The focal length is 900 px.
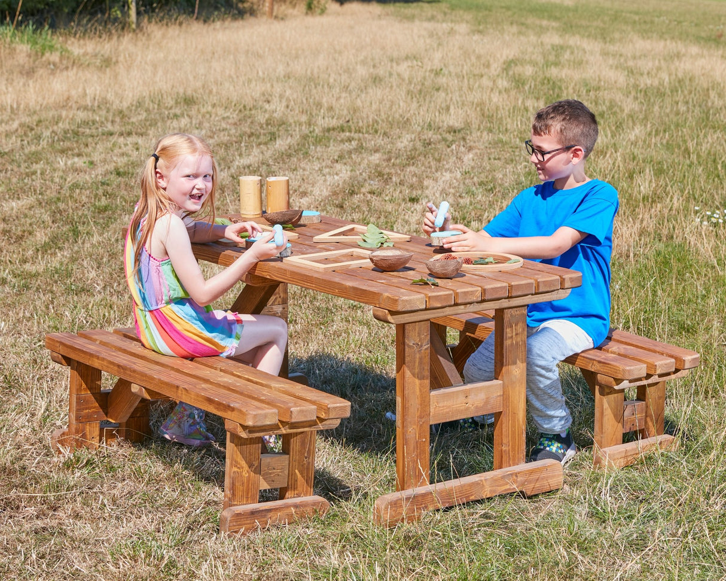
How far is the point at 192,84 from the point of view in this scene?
41.1 ft

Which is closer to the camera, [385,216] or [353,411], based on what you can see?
[353,411]

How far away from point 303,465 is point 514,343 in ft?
3.00

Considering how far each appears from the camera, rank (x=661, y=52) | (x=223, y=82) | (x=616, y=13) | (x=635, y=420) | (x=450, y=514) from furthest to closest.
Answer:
(x=616, y=13)
(x=661, y=52)
(x=223, y=82)
(x=635, y=420)
(x=450, y=514)

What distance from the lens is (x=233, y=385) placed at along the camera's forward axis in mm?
3227

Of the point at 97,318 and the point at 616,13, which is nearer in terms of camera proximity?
the point at 97,318

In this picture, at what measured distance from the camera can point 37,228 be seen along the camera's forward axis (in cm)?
740

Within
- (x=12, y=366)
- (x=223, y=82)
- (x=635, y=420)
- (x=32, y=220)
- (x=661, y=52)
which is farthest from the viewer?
(x=661, y=52)

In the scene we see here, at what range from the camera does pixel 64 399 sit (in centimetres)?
442

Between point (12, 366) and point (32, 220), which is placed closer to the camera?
point (12, 366)

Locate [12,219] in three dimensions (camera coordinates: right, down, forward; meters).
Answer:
(-2.96, -0.60, 7.61)

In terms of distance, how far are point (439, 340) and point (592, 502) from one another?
90cm

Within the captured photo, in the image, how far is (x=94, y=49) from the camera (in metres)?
14.6

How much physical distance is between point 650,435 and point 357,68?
11.1m

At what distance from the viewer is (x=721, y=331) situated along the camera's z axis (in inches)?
199

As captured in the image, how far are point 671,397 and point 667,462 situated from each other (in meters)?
0.73

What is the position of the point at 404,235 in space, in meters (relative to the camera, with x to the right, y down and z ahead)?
(0.19, -0.25, 4.07)

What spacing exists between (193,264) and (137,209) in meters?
0.35

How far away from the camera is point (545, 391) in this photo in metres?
3.67

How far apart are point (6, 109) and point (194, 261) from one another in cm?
861

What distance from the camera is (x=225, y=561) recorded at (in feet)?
9.86

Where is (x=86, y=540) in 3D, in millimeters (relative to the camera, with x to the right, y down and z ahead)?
(-981, 887, 3191)

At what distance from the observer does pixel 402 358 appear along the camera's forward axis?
10.5 feet
